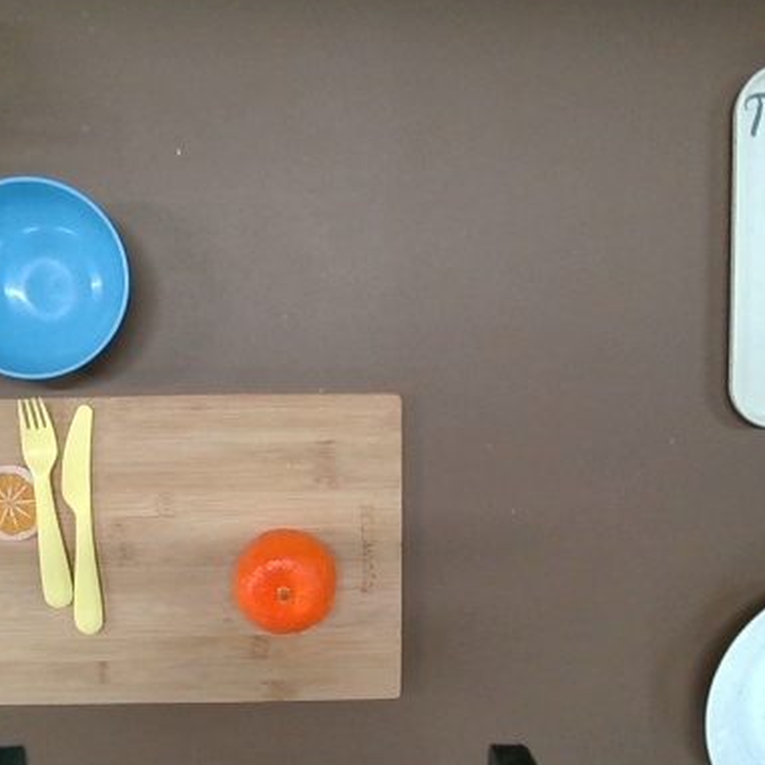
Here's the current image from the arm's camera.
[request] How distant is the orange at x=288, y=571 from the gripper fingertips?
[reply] about 372mm
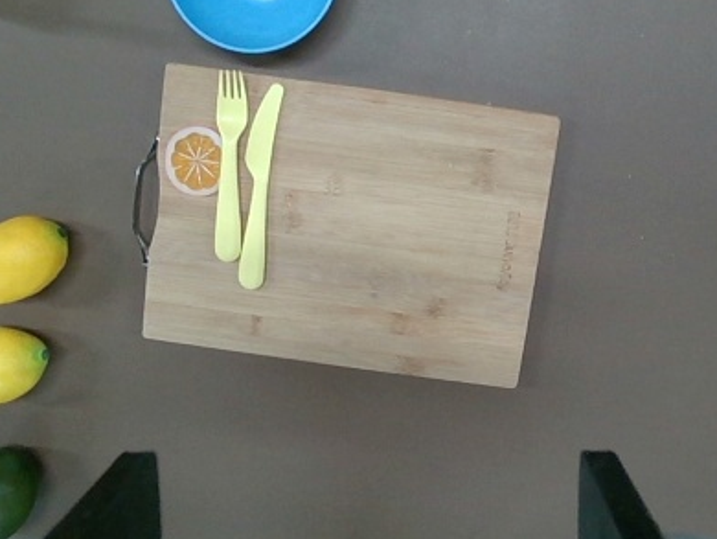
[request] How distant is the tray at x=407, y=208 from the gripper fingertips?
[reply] about 438mm
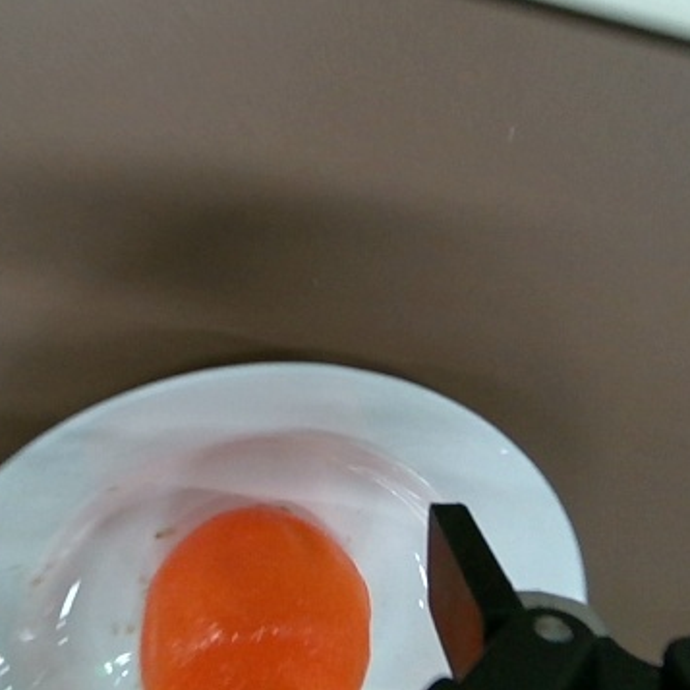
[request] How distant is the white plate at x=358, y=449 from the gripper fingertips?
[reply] about 92mm
